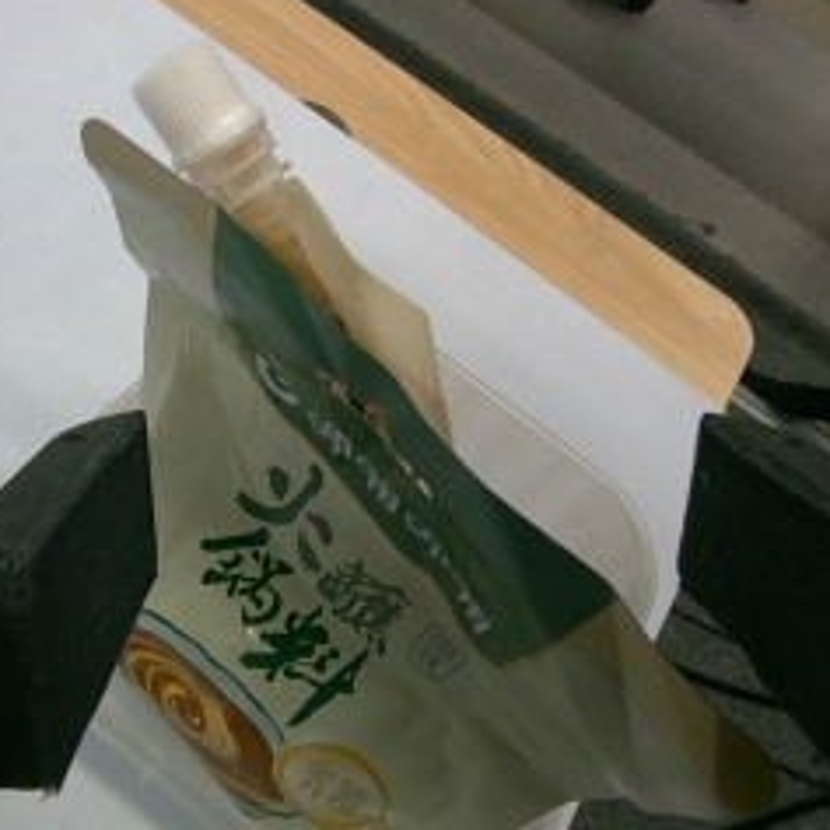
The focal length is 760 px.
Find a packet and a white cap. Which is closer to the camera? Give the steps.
Packet: at (400, 674), depth ≈ 15.6 cm
White cap: at (201, 113), depth ≈ 13.0 cm
Compare the depths: 13.0 < 15.6
Closer: white cap
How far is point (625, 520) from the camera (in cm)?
19.8
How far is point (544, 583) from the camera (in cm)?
10.1
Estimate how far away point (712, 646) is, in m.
1.042
